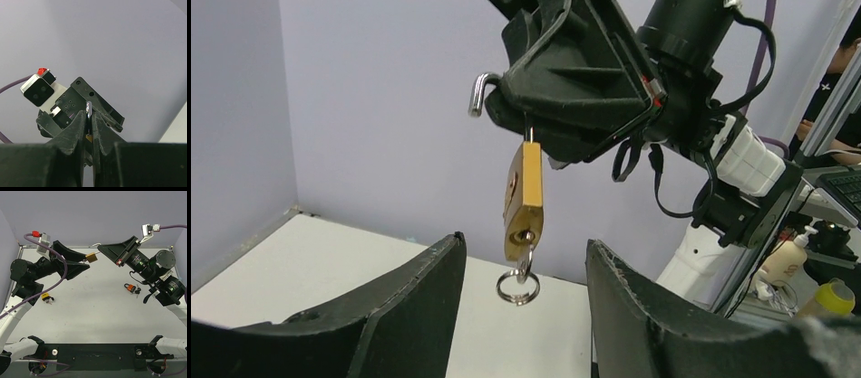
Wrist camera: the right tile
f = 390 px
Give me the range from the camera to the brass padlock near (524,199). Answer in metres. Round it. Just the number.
0.13

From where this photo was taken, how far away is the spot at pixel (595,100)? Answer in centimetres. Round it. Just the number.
18

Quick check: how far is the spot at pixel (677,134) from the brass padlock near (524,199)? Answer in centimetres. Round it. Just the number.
23

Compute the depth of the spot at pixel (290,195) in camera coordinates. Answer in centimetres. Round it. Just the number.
94

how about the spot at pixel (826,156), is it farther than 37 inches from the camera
no

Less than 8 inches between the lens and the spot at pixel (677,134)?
no

